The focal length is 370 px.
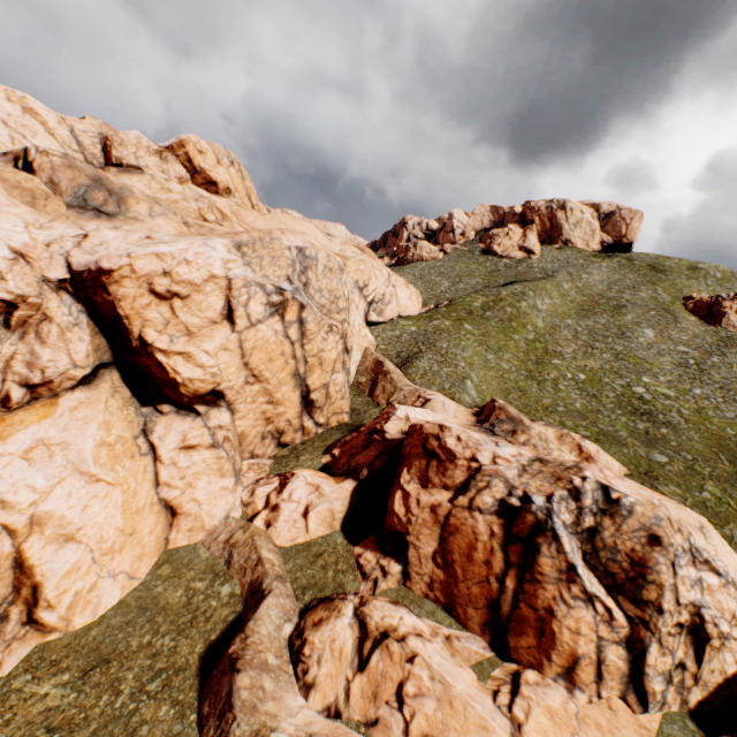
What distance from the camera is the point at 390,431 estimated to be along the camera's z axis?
25.9 m

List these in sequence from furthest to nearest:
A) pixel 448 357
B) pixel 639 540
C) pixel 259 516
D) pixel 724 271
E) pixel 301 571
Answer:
pixel 724 271, pixel 448 357, pixel 259 516, pixel 301 571, pixel 639 540

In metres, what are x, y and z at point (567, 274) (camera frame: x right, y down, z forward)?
(38.75, -18.31, 71.88)

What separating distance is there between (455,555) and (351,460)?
32.2 feet

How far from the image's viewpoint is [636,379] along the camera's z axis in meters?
43.1

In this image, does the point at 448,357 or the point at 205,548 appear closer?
the point at 205,548

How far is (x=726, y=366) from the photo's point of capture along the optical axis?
45844 millimetres

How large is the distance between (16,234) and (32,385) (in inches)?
342

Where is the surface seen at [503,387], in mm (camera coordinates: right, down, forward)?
(14366, 2017, 39125)

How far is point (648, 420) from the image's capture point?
1412 inches

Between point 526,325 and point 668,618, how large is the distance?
136 ft

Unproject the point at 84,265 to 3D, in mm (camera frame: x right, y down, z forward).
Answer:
(-15093, -5480, 19594)

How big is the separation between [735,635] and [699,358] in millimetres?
45070

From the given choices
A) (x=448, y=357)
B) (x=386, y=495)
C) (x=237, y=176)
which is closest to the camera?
(x=386, y=495)

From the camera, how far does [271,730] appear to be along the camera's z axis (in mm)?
11820

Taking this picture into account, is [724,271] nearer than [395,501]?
No

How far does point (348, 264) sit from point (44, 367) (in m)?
31.8

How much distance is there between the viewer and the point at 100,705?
41.4 feet

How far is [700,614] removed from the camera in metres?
14.6

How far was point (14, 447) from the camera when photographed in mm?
15906

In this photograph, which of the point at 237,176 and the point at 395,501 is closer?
the point at 395,501

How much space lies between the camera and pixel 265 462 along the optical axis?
86.1 feet

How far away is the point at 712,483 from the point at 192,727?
1381 inches
